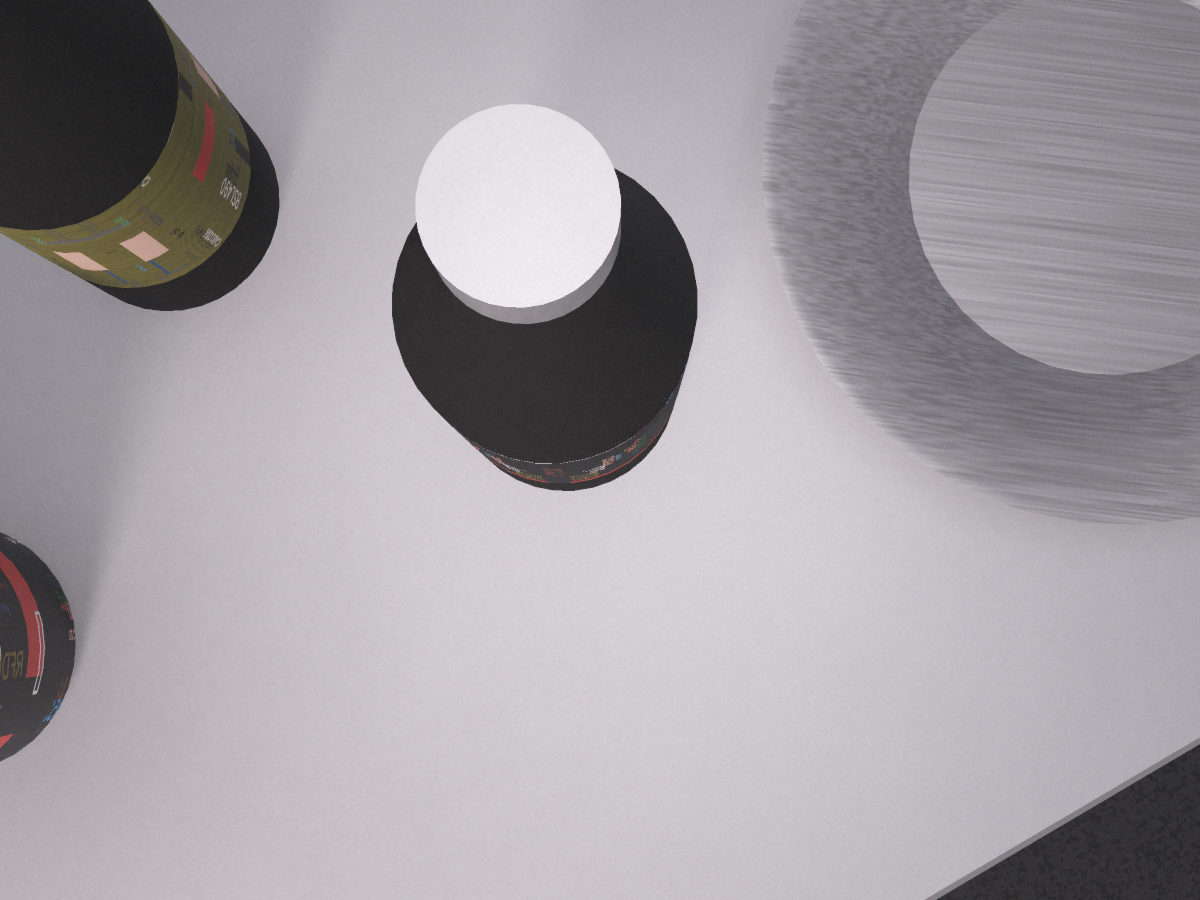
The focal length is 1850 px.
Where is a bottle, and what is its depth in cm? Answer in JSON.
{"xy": [543, 299], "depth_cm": 26.8}
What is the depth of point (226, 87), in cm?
50.6
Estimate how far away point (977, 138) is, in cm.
49.9
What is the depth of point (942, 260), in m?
0.50
